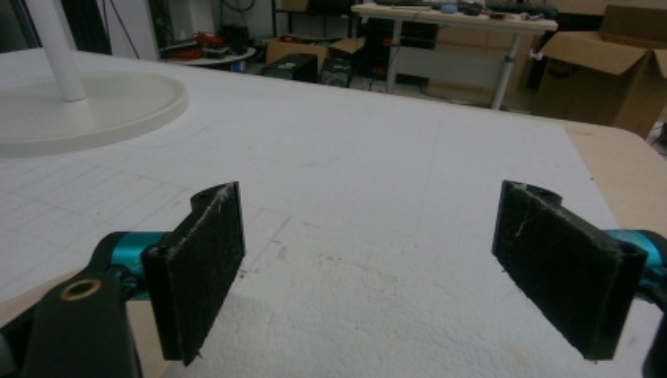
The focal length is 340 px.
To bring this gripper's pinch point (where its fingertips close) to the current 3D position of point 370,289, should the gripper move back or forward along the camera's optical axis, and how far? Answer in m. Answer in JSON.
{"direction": "forward", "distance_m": 0.052}

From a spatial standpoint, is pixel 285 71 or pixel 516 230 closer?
pixel 516 230

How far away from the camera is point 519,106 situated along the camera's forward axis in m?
2.04

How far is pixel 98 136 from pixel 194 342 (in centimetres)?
27.0

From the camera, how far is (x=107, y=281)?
61 millimetres

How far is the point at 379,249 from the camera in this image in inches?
7.38

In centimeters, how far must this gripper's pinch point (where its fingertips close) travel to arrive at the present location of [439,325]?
7.3

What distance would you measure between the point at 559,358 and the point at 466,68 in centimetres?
185.2

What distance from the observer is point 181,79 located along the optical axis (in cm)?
44.7

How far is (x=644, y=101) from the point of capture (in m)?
1.57

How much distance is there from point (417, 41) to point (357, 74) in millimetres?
657

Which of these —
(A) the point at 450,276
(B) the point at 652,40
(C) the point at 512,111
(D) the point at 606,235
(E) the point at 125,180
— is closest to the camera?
(D) the point at 606,235

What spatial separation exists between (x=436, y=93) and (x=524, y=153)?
2.21 metres

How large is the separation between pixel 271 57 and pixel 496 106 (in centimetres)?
169.3

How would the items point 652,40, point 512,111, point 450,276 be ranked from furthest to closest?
point 512,111 > point 652,40 > point 450,276

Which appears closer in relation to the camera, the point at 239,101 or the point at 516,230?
the point at 516,230

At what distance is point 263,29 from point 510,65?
2.35 meters

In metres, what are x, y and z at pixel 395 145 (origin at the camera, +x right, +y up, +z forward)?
(0.055, 0.038, 0.298)

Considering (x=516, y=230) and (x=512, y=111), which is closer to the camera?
(x=516, y=230)

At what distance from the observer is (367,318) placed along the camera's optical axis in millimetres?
150

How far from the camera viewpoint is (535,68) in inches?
81.05

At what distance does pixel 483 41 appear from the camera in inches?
76.65

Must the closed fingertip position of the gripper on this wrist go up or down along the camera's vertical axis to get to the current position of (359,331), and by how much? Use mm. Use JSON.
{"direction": "down", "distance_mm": 52}

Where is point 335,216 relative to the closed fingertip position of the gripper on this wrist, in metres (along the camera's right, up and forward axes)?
(-0.007, -0.008, 0.098)

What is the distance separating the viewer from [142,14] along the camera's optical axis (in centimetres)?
202.3

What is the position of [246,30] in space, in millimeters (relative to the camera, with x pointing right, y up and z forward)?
(-788, 1443, 3090)

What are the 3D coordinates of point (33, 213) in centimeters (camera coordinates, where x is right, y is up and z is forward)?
(-17.8, -1.4, 20.2)
